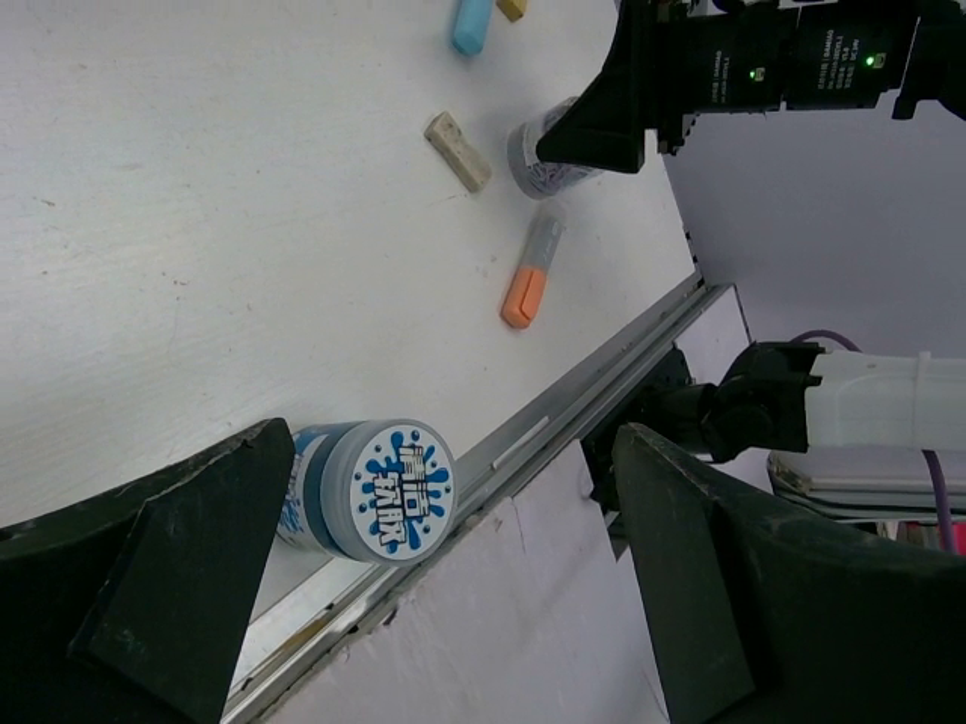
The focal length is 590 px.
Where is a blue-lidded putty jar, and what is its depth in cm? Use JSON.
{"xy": [370, 496], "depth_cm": 24.6}
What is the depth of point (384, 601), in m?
0.327
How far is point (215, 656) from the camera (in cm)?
11.0
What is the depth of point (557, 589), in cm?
43.3
